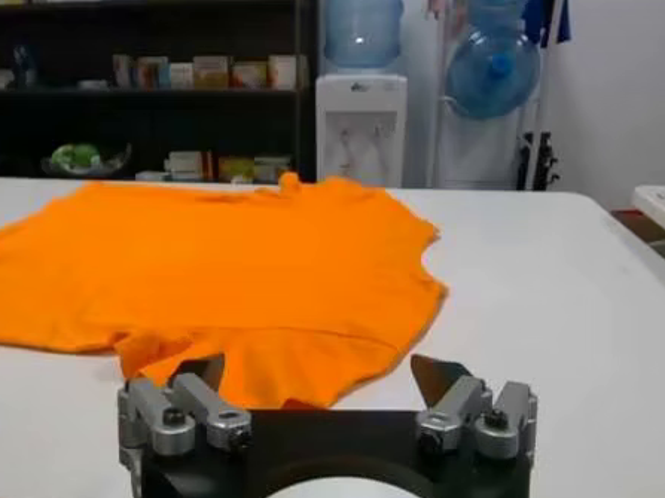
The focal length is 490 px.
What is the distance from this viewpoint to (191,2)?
175.0 cm

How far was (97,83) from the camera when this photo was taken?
1.995 meters

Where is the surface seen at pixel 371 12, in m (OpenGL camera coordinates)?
(0.122, 0.765, -1.600)

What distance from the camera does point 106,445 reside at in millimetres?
283

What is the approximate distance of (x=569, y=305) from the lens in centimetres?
44.6

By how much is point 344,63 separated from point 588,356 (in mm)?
1497

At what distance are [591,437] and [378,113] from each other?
1.460 m

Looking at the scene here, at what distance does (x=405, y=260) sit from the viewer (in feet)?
1.698

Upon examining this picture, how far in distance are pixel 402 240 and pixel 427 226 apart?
0.155 ft

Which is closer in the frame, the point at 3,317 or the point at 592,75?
the point at 3,317

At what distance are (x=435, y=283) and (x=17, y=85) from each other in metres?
2.165

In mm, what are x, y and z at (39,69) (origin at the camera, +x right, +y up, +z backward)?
(-1323, 813, -2107)

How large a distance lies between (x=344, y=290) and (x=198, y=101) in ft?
5.997

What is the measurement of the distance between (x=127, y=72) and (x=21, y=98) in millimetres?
577

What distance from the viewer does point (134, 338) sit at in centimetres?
34.3

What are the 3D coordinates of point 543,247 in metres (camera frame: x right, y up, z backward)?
(0.233, 0.002, -0.562)

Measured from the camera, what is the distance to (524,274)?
50.0 cm

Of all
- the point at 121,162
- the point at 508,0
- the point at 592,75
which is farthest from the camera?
the point at 121,162

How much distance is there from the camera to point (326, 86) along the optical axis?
1.619 m

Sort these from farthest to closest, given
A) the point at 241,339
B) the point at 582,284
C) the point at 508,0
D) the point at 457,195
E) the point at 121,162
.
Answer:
1. the point at 121,162
2. the point at 508,0
3. the point at 457,195
4. the point at 582,284
5. the point at 241,339

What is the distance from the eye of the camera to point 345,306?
42.7 centimetres

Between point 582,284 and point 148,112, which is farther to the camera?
point 148,112

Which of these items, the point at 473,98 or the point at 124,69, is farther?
the point at 124,69
